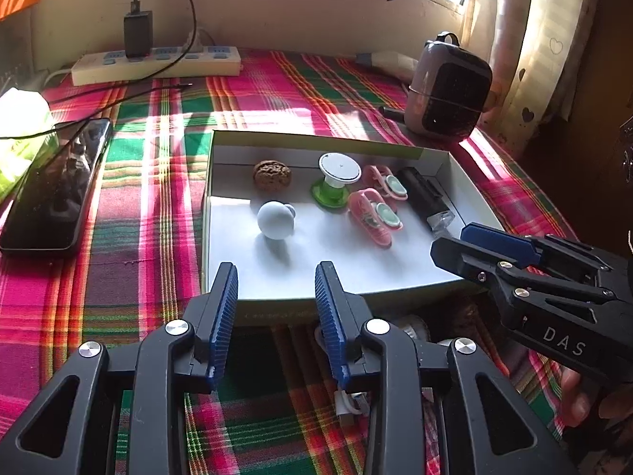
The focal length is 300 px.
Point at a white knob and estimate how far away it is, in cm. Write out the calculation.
Position in the image: (276, 219)
Edge pixels: (273, 240), (277, 201)
Apparent size = √((277 - 273)² + (240 - 201)²) = 39 px
Actual size ≈ 2.7 cm
Depth = focal length × actual size / apparent size = 300 × 2.7 / 39 = 20.8 cm
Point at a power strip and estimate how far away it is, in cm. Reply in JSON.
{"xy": [156, 64], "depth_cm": 36.0}
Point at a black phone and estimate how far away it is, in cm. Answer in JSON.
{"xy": [58, 186], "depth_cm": 19.7}
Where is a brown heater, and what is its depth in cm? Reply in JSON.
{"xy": [449, 90], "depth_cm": 30.8}
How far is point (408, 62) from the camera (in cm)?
49.0
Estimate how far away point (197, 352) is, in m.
0.071
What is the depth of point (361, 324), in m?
0.079
